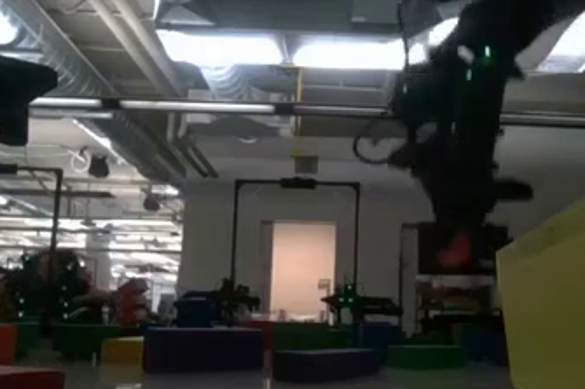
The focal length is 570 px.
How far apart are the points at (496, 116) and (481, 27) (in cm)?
9.6
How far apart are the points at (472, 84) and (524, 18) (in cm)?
8.4
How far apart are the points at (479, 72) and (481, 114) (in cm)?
4.7
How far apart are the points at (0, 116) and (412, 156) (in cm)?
35.8
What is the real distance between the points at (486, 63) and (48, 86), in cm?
44.5
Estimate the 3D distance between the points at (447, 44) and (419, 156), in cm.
15.2
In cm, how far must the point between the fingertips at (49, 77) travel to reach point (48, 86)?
0.7
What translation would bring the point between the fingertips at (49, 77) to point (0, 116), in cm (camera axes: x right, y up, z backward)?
-4.3, -2.0, -1.8
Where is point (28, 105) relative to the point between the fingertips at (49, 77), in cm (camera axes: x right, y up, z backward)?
-6.6, 0.8, -9.4
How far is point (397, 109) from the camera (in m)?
0.701
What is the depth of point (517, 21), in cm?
60.8
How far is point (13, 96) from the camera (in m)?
0.364
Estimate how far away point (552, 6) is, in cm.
59.2
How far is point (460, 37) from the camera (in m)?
0.632
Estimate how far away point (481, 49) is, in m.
0.649
